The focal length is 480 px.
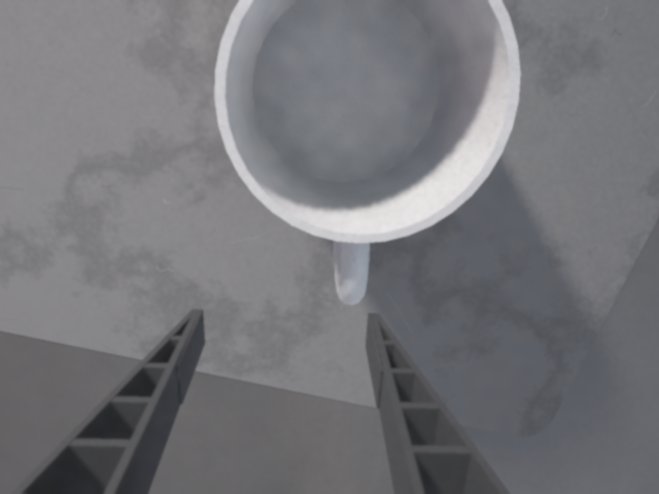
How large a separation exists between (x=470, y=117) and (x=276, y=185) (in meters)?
0.073

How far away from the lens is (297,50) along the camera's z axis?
0.204 m

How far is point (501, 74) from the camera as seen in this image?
144mm

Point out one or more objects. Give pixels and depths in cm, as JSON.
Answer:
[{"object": "mug", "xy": [366, 113], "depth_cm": 21.4}]

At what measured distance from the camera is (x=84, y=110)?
0.211 metres

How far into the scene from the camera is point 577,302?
257 mm

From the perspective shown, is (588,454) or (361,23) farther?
(588,454)

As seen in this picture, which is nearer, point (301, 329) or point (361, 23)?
point (361, 23)

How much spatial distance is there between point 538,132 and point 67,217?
0.228 metres

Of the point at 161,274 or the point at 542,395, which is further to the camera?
the point at 542,395

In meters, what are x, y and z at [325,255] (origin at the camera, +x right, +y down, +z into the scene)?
(-0.002, 0.004, 0.241)

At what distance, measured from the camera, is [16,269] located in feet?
0.772

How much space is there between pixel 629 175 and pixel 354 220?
0.504 ft

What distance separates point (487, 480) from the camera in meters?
0.091

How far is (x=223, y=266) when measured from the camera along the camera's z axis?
240 millimetres

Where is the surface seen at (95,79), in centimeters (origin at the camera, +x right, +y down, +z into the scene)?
(-10.4, -7.4, 20.7)

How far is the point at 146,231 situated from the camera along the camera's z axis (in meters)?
0.232

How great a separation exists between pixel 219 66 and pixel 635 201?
0.211 meters
